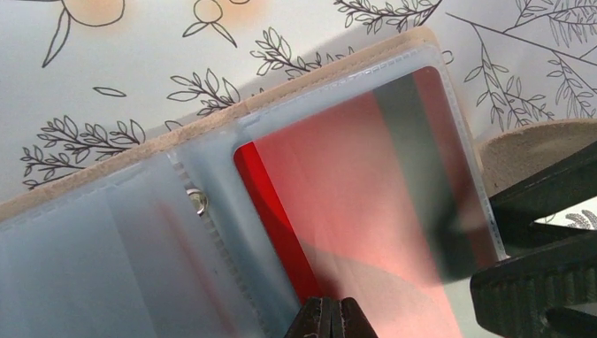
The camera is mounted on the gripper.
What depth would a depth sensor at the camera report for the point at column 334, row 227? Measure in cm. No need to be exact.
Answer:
roughly 9 cm
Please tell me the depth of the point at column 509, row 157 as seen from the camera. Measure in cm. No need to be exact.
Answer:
roughly 12 cm
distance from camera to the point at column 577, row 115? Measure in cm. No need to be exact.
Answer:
roughly 14 cm
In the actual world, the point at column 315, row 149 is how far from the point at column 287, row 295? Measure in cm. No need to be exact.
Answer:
roughly 4 cm
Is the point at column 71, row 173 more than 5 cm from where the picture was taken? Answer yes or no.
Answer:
yes
